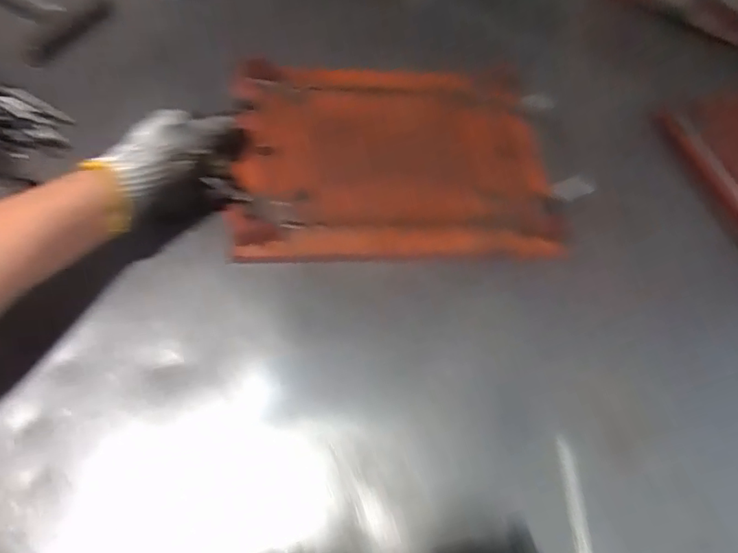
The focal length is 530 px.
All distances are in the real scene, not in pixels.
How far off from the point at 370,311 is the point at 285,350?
7.9cm

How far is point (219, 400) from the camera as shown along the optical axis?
407mm

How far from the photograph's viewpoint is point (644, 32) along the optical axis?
79.3 centimetres

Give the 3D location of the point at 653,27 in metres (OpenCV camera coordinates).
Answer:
(0.421, -0.368, 0.782)

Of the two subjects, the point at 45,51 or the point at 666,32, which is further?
the point at 666,32

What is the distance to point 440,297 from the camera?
47.9 cm

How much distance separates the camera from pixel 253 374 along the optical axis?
419 millimetres

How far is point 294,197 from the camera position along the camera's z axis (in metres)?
0.49

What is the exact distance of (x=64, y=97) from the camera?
55.5cm

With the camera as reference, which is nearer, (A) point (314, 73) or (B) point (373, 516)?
(B) point (373, 516)

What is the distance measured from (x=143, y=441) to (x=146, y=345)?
0.07 metres

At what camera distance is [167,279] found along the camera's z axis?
44.0cm

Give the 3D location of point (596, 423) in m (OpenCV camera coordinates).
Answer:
(0.202, 0.130, 0.469)

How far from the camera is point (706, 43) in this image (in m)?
0.76

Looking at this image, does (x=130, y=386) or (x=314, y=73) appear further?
(x=314, y=73)

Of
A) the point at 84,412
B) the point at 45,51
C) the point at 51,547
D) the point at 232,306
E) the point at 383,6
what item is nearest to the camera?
the point at 51,547

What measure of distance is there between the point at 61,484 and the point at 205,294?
16.5 centimetres

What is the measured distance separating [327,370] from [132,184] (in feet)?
0.67

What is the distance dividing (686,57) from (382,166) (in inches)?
22.38

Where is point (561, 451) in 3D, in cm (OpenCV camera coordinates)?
(14.7, 13.4, 40.7)

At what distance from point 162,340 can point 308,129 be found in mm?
251

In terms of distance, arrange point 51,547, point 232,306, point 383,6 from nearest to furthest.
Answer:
point 51,547
point 232,306
point 383,6

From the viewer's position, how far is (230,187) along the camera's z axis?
455 mm
